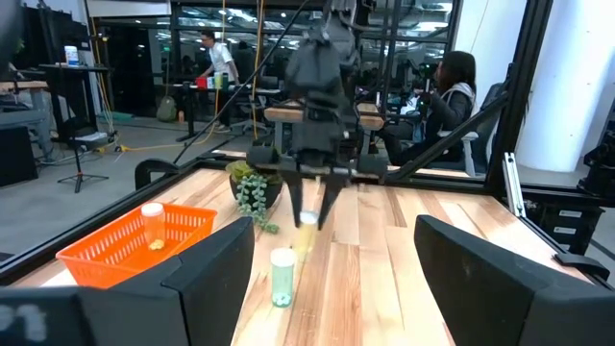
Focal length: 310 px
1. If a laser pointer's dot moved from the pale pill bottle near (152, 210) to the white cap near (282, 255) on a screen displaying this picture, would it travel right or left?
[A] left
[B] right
[B]
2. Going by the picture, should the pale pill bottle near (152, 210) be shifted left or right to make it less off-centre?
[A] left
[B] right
[B]
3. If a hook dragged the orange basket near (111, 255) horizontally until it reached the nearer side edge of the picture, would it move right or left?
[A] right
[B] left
[B]
